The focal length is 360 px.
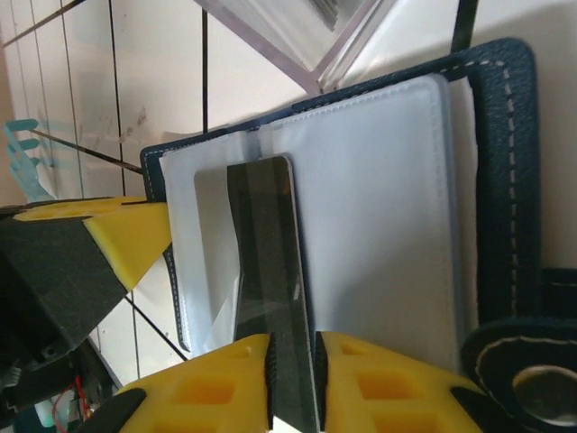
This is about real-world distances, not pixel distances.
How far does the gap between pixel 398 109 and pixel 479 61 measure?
1.7 cm

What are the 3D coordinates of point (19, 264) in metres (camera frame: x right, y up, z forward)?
(-0.102, -0.017, 0.133)

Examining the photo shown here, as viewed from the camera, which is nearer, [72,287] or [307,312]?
[307,312]

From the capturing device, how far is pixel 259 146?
0.111 m

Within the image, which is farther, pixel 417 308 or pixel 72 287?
pixel 72 287

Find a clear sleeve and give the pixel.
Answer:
(370,207)

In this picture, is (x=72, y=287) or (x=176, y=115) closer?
(x=72, y=287)

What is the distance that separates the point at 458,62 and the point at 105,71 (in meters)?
0.217

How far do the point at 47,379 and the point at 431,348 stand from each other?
1.380ft

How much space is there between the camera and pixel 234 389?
66 mm

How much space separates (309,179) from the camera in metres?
0.097

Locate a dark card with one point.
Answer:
(266, 234)

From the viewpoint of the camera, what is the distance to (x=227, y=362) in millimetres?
74

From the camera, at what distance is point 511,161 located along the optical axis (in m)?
0.066

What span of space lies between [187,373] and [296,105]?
0.075 metres

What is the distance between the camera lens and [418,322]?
0.264 ft

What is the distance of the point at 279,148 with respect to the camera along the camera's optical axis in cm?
10.4

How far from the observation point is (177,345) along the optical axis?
208 mm

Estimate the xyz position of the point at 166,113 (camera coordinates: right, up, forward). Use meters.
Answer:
(-0.058, 0.051, 0.170)
